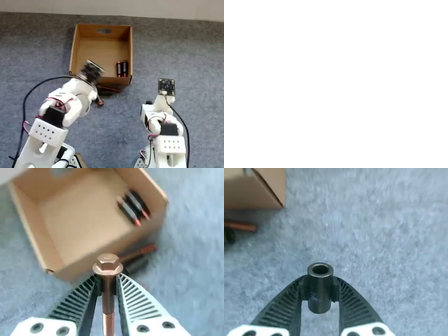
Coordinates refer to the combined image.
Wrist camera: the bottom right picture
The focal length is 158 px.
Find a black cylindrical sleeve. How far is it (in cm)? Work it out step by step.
Location: (319, 289)
Endpoints: (319, 262), (319, 313)
Size in pixels = 313 - 262 = 51 px
Physical size ≈ 3.8 cm
Depth = focal length · physical size / size in pixels = 158 · 3.8 / 51 = 11.8 cm
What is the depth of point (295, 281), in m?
0.113
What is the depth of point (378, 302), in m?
0.164
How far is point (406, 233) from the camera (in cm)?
17.3
